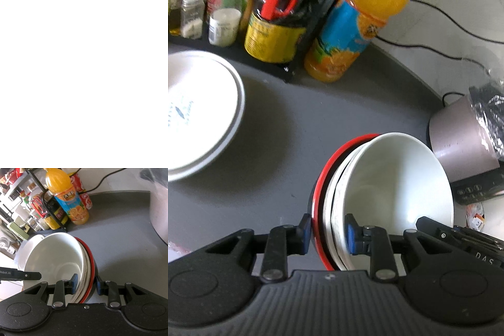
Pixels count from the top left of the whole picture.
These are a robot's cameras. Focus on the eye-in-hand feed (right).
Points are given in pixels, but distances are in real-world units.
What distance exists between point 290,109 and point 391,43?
253mm

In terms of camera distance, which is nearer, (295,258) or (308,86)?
(295,258)

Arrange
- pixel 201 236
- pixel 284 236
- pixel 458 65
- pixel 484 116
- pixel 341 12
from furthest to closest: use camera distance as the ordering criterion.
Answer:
pixel 458 65 → pixel 484 116 → pixel 341 12 → pixel 201 236 → pixel 284 236

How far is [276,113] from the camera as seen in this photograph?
29.0cm

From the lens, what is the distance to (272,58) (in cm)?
26.9

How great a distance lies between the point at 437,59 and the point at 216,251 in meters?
0.571

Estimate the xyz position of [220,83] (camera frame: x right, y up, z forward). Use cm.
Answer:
(-16.9, 12.7, 22.7)

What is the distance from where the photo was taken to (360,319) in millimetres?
40

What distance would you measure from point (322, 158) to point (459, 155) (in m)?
0.297

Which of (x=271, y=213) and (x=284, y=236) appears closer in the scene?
(x=284, y=236)

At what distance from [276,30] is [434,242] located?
30.5 cm

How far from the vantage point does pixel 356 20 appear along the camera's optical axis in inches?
8.48

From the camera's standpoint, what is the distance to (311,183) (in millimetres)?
286

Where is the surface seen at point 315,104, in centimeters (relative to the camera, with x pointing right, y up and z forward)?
(-3.7, 11.3, 33.0)

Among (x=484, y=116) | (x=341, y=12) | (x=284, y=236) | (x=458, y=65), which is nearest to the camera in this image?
(x=284, y=236)

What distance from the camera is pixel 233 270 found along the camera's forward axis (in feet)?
0.180

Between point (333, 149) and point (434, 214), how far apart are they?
190mm

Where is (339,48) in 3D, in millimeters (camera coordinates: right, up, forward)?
(6, 194, 270)

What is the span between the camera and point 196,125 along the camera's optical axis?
0.212 metres

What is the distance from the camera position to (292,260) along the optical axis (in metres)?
0.241

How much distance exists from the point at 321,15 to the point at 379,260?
0.267 metres

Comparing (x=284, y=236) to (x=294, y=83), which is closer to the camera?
(x=284, y=236)

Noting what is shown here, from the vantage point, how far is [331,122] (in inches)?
13.24
